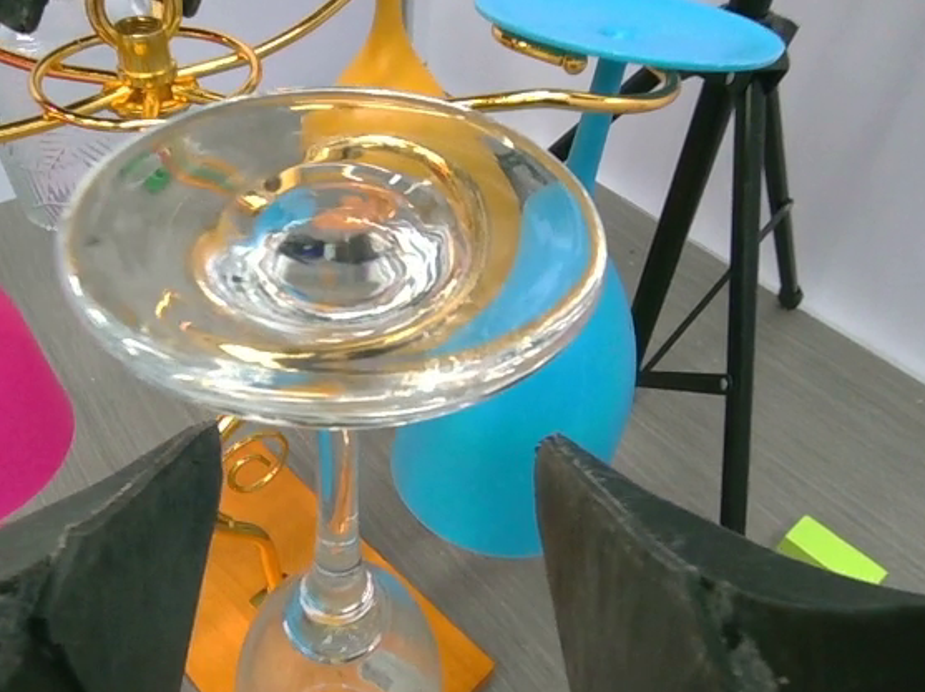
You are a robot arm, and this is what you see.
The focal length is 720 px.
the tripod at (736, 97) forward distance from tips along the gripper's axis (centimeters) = 23.3
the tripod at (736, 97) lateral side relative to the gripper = right
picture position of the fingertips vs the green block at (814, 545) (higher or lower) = higher
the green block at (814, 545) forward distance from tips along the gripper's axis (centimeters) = 10.3
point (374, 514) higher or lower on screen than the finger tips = lower
